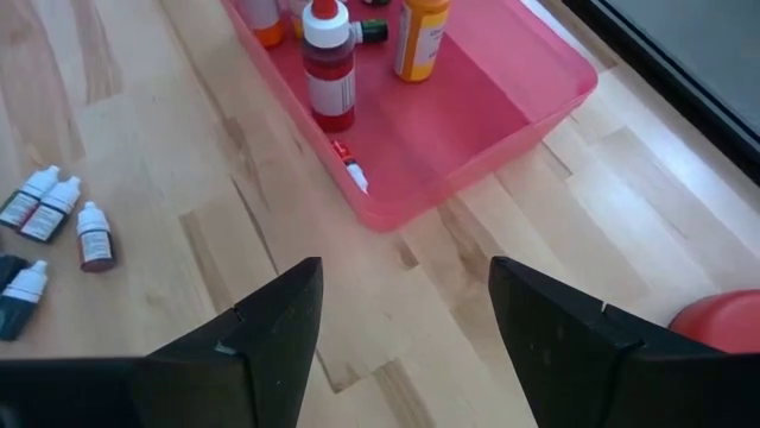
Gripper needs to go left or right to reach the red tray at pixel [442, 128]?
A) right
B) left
A
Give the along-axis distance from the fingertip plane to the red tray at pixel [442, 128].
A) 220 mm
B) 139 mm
A
